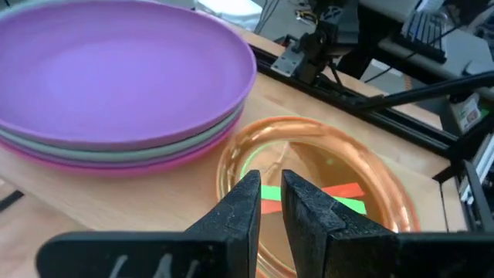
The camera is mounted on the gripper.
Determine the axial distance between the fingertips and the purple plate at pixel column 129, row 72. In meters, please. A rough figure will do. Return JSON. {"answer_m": 0.14}
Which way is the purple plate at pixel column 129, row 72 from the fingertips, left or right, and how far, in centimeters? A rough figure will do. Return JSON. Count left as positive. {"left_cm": 12}
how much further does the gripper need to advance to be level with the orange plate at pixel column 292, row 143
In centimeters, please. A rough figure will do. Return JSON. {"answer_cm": 13}
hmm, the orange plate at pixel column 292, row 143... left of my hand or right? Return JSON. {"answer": "right"}
